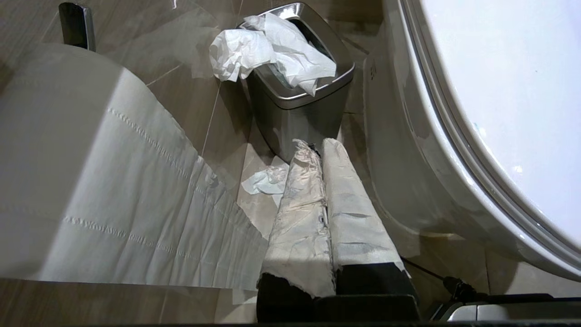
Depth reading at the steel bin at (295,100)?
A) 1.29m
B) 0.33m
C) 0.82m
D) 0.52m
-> D) 0.52m
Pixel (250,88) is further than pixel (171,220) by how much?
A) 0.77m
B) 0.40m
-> B) 0.40m
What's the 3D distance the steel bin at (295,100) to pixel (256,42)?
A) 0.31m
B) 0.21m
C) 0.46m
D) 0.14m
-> D) 0.14m
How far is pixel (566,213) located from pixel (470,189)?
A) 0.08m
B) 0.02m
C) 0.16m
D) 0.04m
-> A) 0.08m
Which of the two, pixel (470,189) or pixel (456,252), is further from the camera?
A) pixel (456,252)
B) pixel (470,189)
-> A) pixel (456,252)
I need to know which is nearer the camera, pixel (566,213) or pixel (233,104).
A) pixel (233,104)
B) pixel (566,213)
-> B) pixel (566,213)
